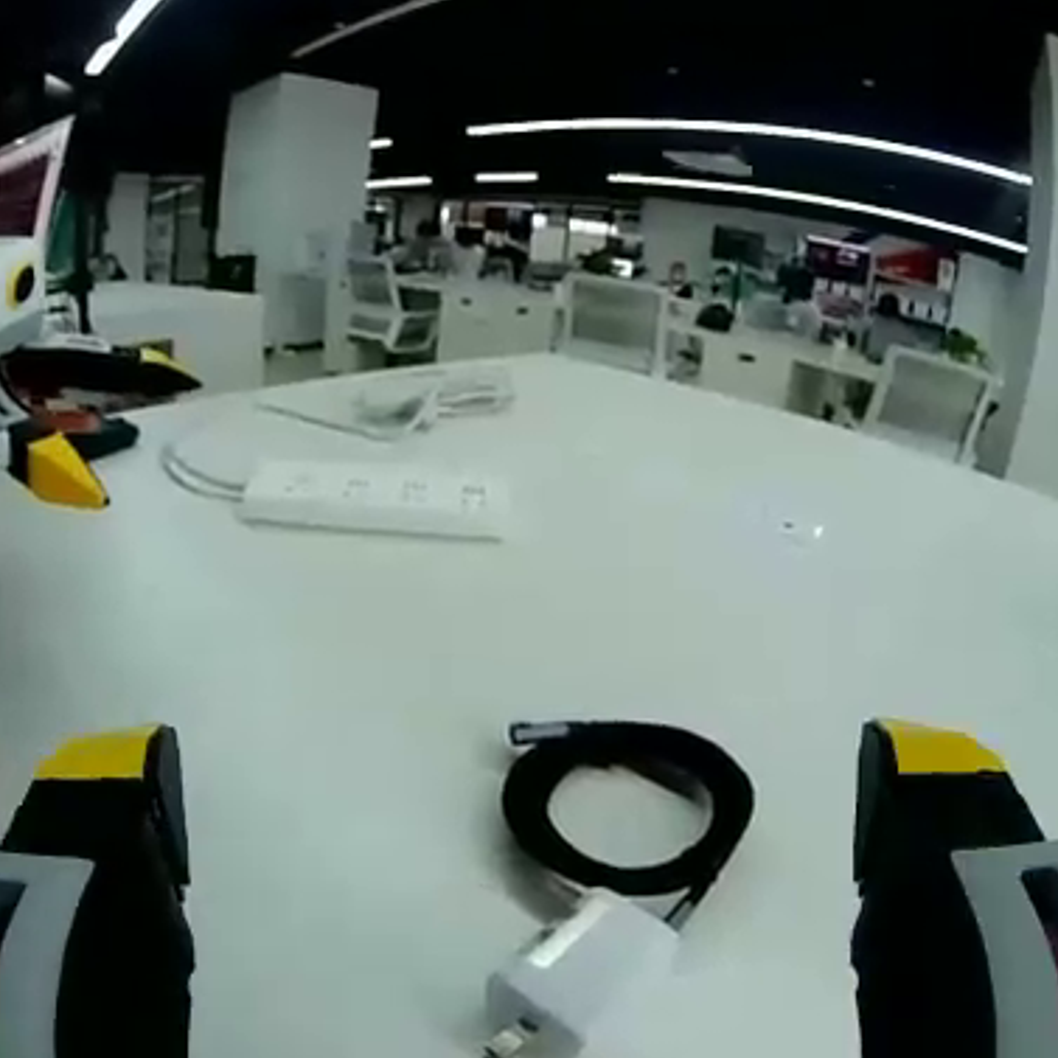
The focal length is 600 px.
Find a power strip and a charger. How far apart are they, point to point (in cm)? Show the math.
Power strip: pixel (371, 498), depth ~ 45.6 cm
Charger: pixel (579, 978), depth ~ 11.9 cm
Offset in the image plane ~ 18.1 cm
Depth offset = 45.6 - 11.9 = 33.7 cm
Straight-line distance = sqrt(offset in the image plane**2 + depth offset**2) = sqrt(18.1**2 + 33.7**2) = 38.3 cm
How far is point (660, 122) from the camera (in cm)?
418.5
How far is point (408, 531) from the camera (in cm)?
45.9
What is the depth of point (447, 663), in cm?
30.9
